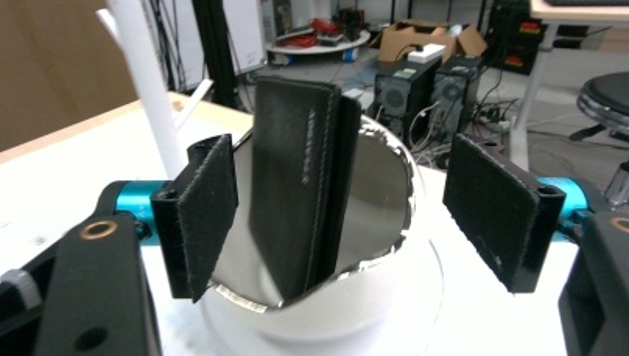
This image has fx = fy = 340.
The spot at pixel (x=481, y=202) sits 10 centimeters from the camera.
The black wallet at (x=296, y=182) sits 16 centimeters from the camera.
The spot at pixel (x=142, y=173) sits 36 centimeters from the camera.
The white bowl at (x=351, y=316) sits 15 centimeters from the camera.
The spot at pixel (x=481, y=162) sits 10 centimeters from the camera.
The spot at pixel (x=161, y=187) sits 8 centimeters from the camera.
